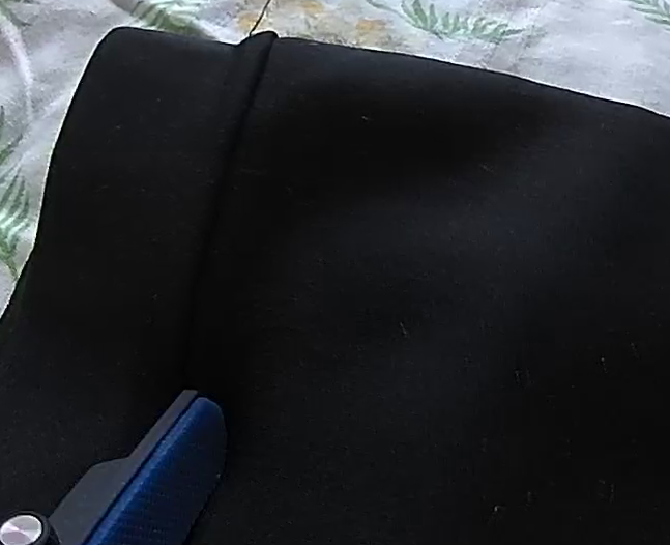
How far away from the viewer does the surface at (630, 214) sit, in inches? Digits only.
5.0

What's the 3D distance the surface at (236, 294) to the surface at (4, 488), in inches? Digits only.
2.4

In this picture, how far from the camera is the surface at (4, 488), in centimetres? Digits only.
10.0

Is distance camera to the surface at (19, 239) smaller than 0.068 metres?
no

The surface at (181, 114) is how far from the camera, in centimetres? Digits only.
14.1

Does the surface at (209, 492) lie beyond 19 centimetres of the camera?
no

